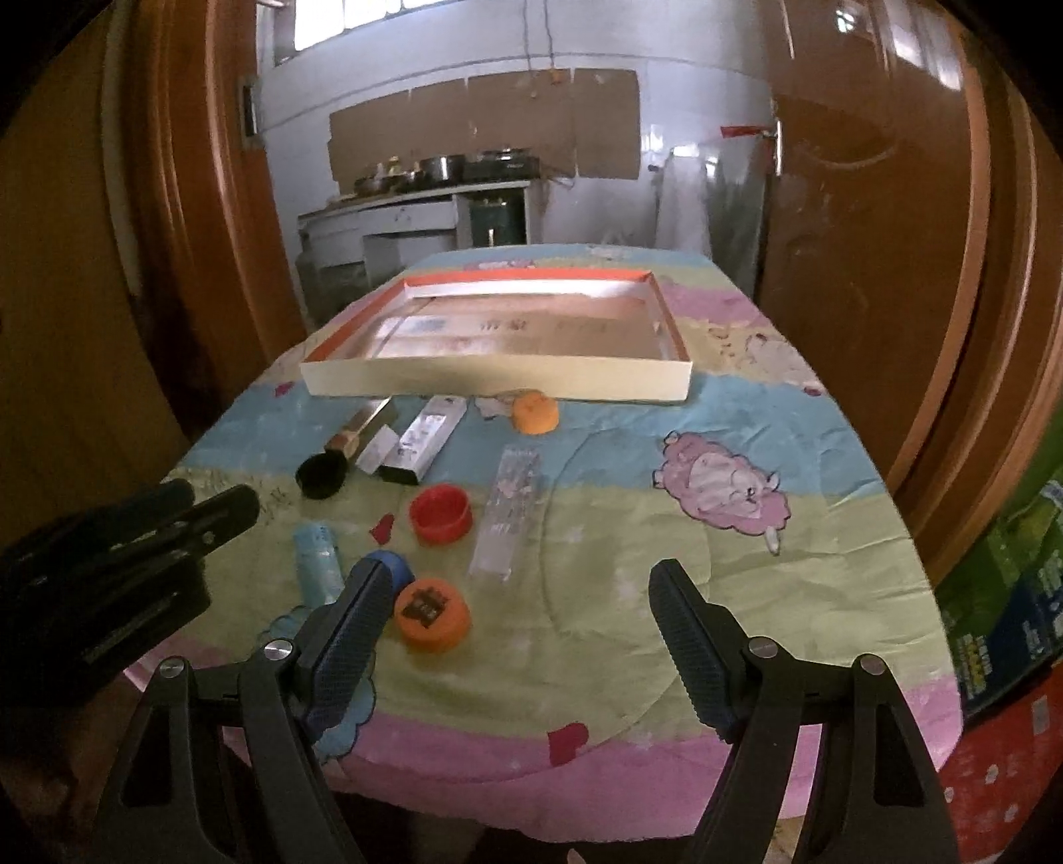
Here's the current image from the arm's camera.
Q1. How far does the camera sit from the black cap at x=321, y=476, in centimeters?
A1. 22.3 centimeters.

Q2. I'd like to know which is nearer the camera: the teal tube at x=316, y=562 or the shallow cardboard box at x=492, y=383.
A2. The teal tube.

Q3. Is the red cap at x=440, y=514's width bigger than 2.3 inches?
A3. No.

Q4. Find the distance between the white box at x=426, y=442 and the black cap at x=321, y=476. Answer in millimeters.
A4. 68 millimeters.

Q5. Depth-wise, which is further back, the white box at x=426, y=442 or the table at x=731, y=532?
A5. The white box.

